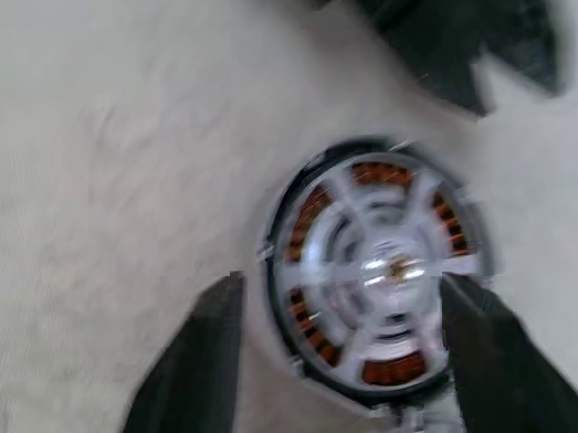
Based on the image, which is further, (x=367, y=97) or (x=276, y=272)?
(x=367, y=97)

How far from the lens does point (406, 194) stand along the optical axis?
0.149 meters

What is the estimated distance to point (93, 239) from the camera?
14.4 centimetres

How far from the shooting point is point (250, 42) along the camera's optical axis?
17.8 cm

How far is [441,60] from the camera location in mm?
166

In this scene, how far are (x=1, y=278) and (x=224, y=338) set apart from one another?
8.9 cm

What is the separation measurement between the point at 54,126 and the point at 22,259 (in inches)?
1.76

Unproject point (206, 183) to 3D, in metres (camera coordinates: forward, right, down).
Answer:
(0.161, -0.030, -0.012)

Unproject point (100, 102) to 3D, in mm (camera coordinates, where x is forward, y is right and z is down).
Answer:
(152, -66, -40)

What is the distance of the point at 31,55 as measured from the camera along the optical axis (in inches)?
5.76

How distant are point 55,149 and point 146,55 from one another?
0.156 ft

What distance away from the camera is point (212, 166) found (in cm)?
16.3

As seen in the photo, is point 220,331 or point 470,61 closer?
point 220,331

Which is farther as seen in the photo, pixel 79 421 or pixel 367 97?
pixel 367 97

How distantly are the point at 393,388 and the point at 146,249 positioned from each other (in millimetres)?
92

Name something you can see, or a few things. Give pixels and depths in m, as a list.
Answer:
- motor housing [374,272]: 0.138 m

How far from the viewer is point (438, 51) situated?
164 mm

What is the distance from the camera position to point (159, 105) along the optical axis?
0.524ft
